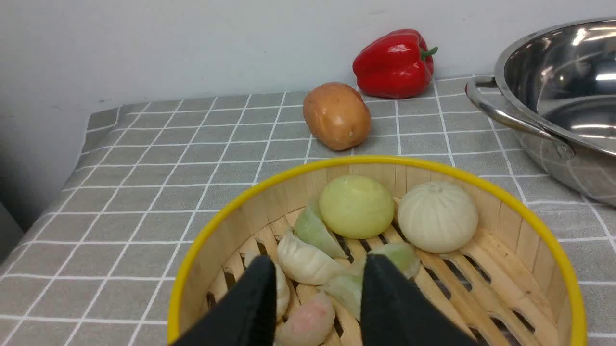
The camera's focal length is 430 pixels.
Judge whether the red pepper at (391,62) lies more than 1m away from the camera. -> No
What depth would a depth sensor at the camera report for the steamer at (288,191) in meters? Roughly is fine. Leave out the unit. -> 0.35
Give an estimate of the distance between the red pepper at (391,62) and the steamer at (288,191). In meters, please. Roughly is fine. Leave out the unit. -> 0.22
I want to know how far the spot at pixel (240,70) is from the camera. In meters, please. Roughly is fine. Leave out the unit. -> 0.56
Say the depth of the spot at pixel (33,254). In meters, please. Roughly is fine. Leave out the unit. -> 0.37
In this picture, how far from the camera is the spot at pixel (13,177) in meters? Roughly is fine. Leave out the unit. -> 0.70
